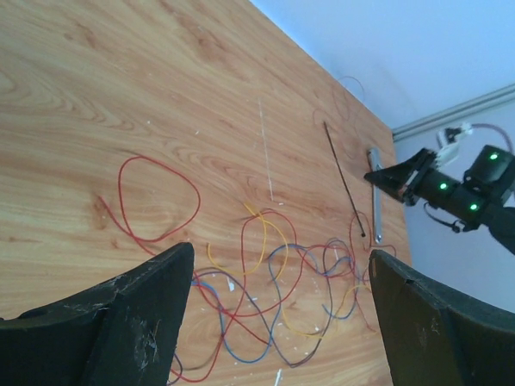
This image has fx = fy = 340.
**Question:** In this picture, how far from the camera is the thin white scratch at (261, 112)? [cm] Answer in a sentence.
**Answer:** The depth is 52.5 cm.

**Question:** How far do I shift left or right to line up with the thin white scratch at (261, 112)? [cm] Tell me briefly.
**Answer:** 3.8 cm left.

